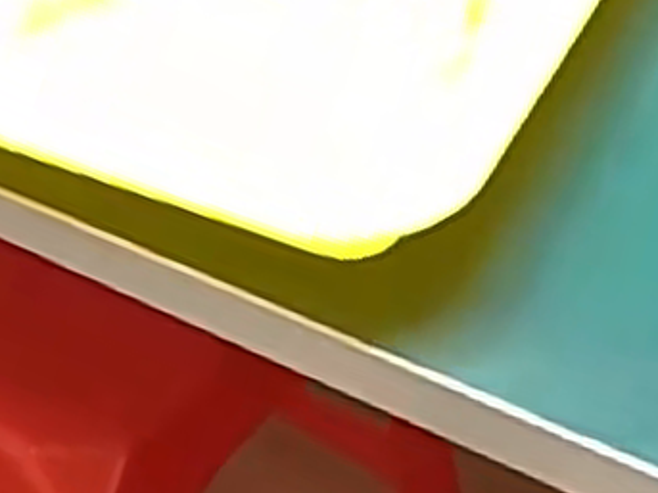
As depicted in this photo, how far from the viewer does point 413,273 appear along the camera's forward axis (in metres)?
0.350

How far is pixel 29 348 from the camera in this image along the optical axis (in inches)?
26.09

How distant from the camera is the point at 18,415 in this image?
672 mm

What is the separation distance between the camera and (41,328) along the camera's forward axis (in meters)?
0.658

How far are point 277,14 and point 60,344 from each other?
26.6 cm

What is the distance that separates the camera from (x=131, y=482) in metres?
0.665

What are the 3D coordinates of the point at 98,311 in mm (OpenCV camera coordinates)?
(-106, 30, 648)

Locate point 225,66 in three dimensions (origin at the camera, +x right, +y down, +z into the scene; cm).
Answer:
(-3.2, -5.6, 43.4)

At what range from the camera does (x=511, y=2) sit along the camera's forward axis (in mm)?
426

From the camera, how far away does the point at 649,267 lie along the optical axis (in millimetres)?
360

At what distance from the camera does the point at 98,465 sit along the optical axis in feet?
2.167

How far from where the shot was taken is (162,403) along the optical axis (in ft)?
2.124

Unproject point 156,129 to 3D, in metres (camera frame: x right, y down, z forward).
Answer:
(-0.052, -0.035, 0.420)
